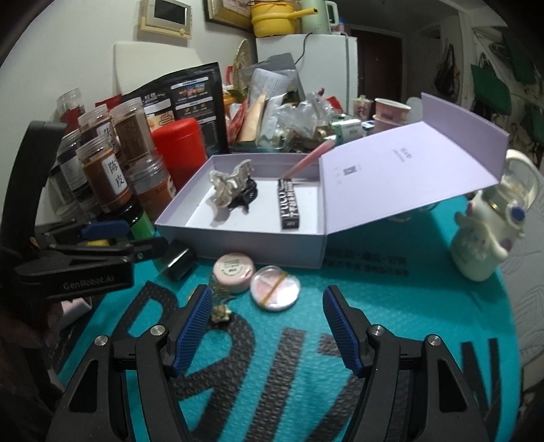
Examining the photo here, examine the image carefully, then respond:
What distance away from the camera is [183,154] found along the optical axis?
34.3 centimetres

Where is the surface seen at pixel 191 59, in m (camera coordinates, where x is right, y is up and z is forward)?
(-0.255, 0.575, 0.487)

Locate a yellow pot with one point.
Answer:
[272,17]

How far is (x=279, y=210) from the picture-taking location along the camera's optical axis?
0.333 m

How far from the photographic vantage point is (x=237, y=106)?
0.574m

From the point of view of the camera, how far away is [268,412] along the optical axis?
5.34 inches

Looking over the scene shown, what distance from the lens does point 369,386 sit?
0.048 m

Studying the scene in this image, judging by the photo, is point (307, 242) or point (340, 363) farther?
point (307, 242)

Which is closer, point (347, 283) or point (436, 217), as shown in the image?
point (347, 283)

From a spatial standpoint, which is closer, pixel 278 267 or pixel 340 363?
pixel 340 363

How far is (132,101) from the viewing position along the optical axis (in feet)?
0.767

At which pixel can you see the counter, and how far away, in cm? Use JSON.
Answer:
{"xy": [374, 306], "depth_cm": 20.4}

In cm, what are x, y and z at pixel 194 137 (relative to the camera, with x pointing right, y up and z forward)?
(-13.6, 17.5, 34.4)

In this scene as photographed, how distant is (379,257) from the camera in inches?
10.04

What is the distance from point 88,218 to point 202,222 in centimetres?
21.9

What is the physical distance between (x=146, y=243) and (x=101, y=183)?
0.185 m

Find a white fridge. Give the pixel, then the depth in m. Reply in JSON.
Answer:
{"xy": [306, 71], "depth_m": 0.799}

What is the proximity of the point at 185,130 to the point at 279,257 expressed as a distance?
27.8 centimetres

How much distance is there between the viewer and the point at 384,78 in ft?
7.957

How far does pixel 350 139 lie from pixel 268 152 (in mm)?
198
